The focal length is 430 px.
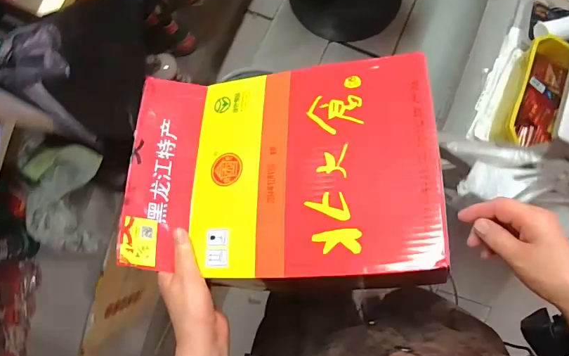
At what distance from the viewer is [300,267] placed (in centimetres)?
41.0

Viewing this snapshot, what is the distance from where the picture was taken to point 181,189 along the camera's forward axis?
1.563 feet

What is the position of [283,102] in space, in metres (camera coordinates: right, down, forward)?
(-0.001, -0.083, 0.478)

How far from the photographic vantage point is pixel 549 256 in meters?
0.311

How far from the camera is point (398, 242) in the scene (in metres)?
0.385

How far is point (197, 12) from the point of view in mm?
1316

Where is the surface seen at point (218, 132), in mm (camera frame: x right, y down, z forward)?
(-78, -52, 496)

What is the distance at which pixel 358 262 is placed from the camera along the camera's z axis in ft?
1.284

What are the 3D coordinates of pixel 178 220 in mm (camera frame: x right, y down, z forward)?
(-117, 48, 467)

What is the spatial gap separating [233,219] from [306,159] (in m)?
0.099

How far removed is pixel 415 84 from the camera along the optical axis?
42.9cm

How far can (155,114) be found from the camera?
1.624ft

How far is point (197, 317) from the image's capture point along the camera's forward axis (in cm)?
40.8

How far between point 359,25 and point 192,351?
122.5cm
